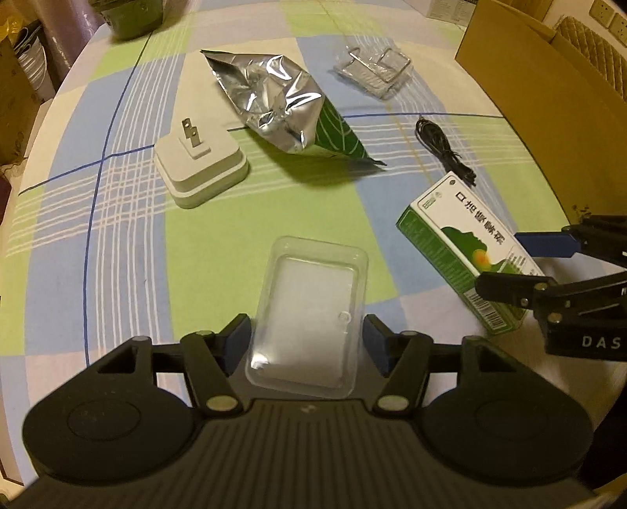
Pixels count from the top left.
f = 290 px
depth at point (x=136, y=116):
24 cm
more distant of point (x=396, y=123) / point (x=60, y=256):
Point (x=396, y=123)
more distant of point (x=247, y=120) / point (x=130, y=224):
Point (x=247, y=120)
